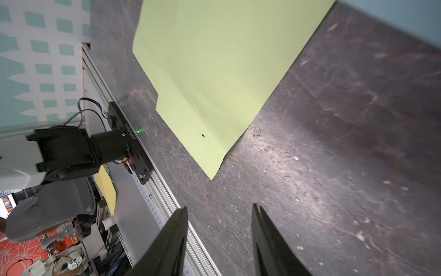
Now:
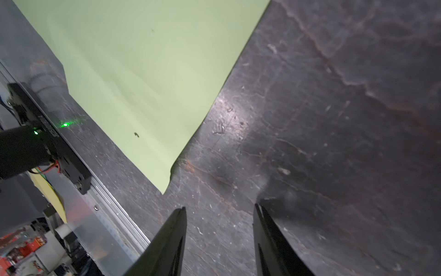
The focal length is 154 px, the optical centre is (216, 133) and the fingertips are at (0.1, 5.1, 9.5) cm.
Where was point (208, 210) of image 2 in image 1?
[244, 190]
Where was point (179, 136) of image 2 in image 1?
[231, 137]
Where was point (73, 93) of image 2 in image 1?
[159, 109]
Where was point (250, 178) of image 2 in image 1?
[275, 164]
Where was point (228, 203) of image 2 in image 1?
[259, 183]
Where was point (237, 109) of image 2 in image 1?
[268, 121]
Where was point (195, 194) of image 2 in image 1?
[236, 178]
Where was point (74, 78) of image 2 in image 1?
[165, 100]
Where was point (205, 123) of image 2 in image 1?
[249, 129]
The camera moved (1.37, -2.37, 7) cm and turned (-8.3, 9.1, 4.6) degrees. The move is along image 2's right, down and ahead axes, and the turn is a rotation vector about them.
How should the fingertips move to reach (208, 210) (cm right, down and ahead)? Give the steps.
In image 1: (244, 190)
Lens distortion: small
With the camera's turn undone = (244, 190) rotated by (8.3, -9.1, -4.6) degrees = (222, 164)
Disparity in y = 164 - 210 = -46 px
Pixels from centre = 164 - 133 = 31 px
Depth = (focal length * move down - pixels from centre * move ahead) / disparity = (154 * (-2.37) - 31 * 7) / (-46) = (-364.98 - 217) / (-46) = -581.98 / (-46) = 12.7 cm
Right of the camera: about -0.7 cm
Down from the camera: about 5.9 cm
Offset = (right, down, depth) - fingertips = (-0.7, 5.9, 12.7) - (0.1, 5.1, 9.5) = (-0.8, 0.8, 3.2) cm
Is that point where the fingertips would close? no
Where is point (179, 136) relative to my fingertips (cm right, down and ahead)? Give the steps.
In image 1: (231, 137)
Lens distortion: small
With the camera's turn undone = (231, 137) rotated by (8.3, -9.1, -4.6) degrees = (206, 114)
Disparity in x = 206 - 179 = 27 px
Pixels from centre = 206 - 216 = -10 px
Depth = (focal length * move right - pixels from centre * move ahead) / disparity = (154 * 1.37 - (-10) * 7) / 27 = (210.98 - (-70)) / 27 = 280.98 / 27 = 10.4 cm
Right of the camera = (x - centre x) * depth / focal length = (179 - 216) * 10.4 / 154 = -2.5 cm
Down from the camera = (y - centre y) * depth / focal length = (136 - 133) * 10.4 / 154 = 0.2 cm
Offset = (right, down, depth) - fingertips = (-2.5, 0.2, 10.4) - (0.1, 5.1, 9.5) = (-2.6, -4.9, 0.9) cm
Is that point where the fingertips would close? no
